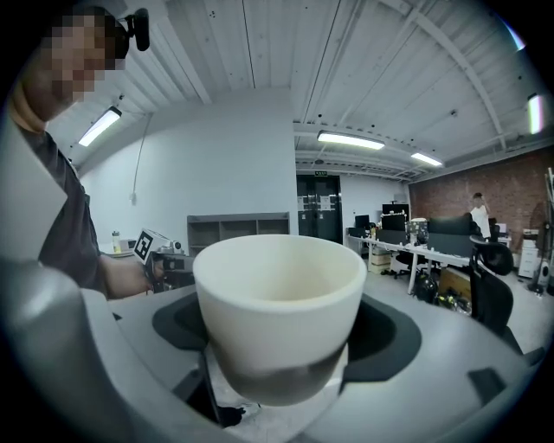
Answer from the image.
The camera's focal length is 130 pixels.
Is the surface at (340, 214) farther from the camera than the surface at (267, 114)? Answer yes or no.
Yes.
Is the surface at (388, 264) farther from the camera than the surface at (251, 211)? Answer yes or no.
Yes.
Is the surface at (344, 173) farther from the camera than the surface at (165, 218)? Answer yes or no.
Yes.
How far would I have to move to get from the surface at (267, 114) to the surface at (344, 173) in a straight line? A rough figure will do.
~3.6 m.
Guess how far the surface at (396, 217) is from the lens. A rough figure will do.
~2.0 m.
